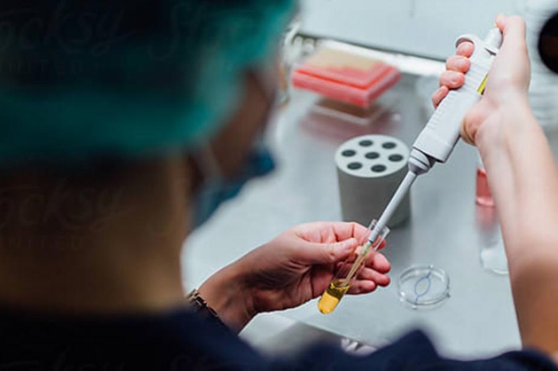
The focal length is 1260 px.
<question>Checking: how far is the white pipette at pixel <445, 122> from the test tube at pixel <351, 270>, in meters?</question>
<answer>about 0.173 m</answer>
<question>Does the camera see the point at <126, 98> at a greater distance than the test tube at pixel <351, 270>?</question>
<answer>no</answer>
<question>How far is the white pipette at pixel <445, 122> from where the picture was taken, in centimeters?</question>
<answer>about 107.4 cm</answer>
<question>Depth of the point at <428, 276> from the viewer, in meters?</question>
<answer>about 1.259 m</answer>
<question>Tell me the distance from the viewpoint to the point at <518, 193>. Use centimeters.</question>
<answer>about 95.2 cm</answer>
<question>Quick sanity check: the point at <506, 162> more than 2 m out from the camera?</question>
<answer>no</answer>
